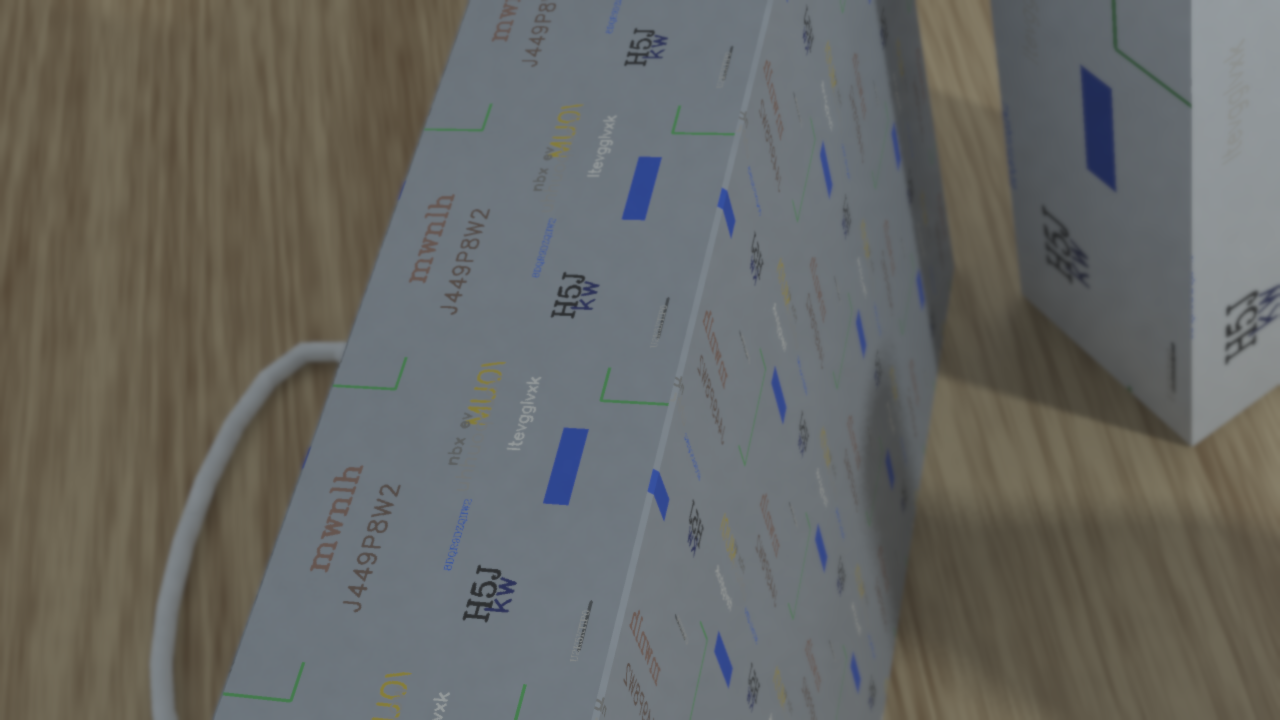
Range to the spot at column 1039, row 109?
1: 49.6 centimeters
2: 27.3 centimeters
3: 90.0 centimeters
4: 15.1 centimeters
1
How far off is the spot at column 897, row 77 from whoever took this picture?
1: 92.5 centimeters
2: 176.7 centimeters
3: 337.6 centimeters
4: 48.4 centimeters
4
Now determine: the spot at column 250, row 588 or the spot at column 562, row 21, which is farther from the camera?
1: the spot at column 250, row 588
2: the spot at column 562, row 21
1
If I'm looking through this camera, how far away is the spot at column 1097, row 234?
1: 50.8 centimeters
2: 10.8 centimeters
3: 23.5 centimeters
1
How far off is the spot at column 1133, row 305 from whoever took this picture?
1: 51.4 centimeters
2: 26.4 centimeters
1
In this picture, how far from the camera is the spot at column 1238, row 666?
1: 188.9 centimeters
2: 49.5 centimeters
3: 96.7 centimeters
2
